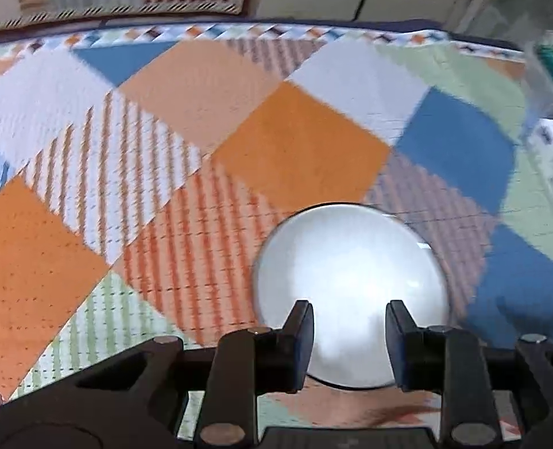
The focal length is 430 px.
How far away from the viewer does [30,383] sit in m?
0.24

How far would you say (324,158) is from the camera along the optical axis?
1.192 ft

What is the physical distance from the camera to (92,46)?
391 mm

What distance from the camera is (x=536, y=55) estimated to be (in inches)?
16.87

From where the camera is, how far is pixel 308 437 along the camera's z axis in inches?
2.42

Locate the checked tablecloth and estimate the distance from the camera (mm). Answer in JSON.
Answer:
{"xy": [111, 178], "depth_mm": 322}

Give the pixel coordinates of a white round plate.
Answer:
(352, 281)

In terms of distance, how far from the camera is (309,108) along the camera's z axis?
0.39 meters

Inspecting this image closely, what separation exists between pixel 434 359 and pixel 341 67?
15.20 inches

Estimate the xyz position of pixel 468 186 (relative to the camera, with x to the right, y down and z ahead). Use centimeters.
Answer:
(17.9, -3.5, 37.3)

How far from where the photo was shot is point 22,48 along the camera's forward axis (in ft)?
1.24

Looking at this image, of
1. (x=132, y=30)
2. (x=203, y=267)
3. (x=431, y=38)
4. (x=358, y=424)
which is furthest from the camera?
(x=431, y=38)

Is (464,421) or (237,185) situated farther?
(237,185)

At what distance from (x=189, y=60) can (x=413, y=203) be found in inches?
10.09

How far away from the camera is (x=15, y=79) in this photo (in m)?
0.36

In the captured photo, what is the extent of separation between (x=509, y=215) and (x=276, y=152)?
226 mm

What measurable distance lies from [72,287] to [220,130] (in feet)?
0.59

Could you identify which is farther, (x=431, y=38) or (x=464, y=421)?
(x=431, y=38)

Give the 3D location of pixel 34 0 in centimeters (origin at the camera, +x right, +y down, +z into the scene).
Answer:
(-70.4, -60.0, 93.5)
